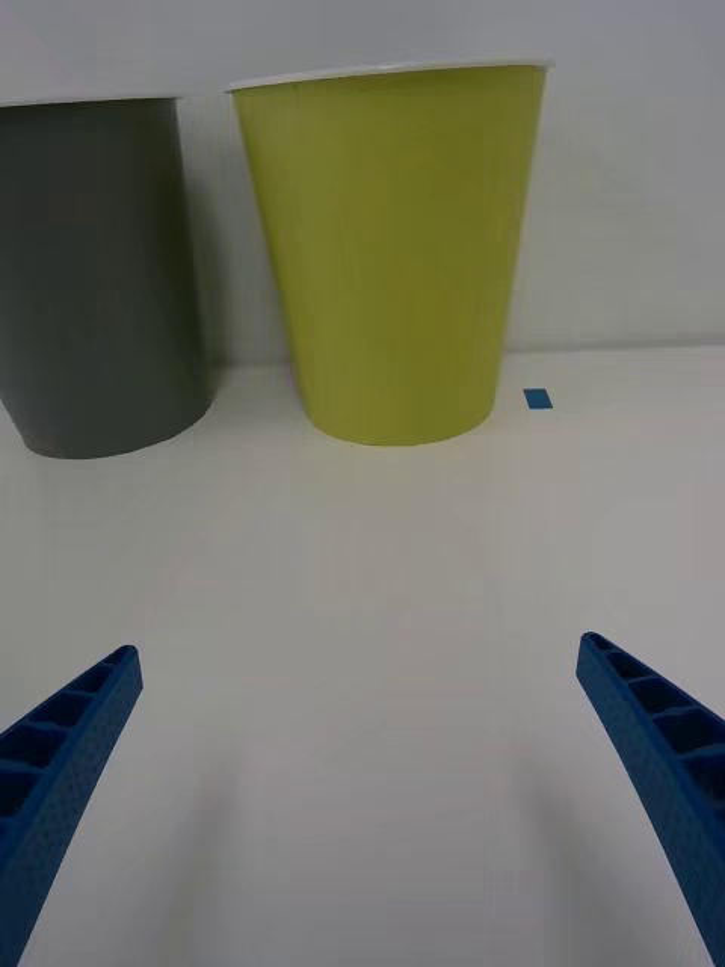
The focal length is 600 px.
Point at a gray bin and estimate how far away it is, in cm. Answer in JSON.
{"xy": [97, 287], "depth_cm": 38.4}
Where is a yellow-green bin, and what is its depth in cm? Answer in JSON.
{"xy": [396, 259], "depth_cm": 35.5}
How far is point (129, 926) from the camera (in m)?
0.187
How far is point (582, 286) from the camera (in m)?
0.537
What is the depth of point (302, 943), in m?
0.180
